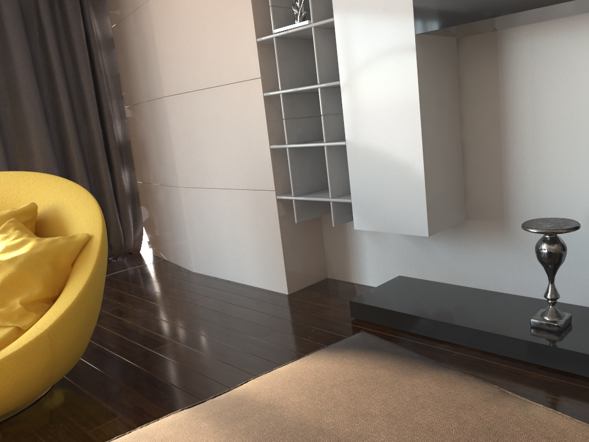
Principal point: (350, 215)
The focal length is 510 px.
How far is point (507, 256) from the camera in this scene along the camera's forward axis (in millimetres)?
2673

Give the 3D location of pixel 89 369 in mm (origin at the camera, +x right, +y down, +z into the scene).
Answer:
(-1309, 771, 2539)

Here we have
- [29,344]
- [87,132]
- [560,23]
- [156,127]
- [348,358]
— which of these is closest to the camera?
[348,358]

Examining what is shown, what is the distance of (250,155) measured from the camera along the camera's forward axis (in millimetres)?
3309

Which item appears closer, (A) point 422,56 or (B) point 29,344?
(B) point 29,344

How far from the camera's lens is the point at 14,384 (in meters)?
1.91

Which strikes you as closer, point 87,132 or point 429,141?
point 429,141

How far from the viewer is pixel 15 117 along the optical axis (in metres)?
4.01

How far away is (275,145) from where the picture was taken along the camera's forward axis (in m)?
3.14

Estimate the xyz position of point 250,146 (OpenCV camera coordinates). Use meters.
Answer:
(-0.65, -0.45, 3.29)

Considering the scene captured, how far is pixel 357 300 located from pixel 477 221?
2.59 feet

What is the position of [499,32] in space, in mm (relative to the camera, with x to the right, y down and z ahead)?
(726, -889, 2454)

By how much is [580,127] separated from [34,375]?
2.51 m

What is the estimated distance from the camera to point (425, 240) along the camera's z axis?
3.00 meters

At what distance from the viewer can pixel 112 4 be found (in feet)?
14.3

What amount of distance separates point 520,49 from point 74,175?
3.76 meters

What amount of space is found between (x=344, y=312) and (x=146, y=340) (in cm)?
112

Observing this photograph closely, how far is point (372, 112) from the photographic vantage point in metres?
2.58

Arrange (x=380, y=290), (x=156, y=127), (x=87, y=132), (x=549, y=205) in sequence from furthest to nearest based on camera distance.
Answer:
(x=87, y=132)
(x=156, y=127)
(x=380, y=290)
(x=549, y=205)

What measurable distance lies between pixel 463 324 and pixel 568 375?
1.62 ft

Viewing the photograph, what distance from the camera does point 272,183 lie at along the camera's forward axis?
10.6 feet

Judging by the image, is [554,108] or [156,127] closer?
[554,108]

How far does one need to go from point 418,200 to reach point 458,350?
2.42ft
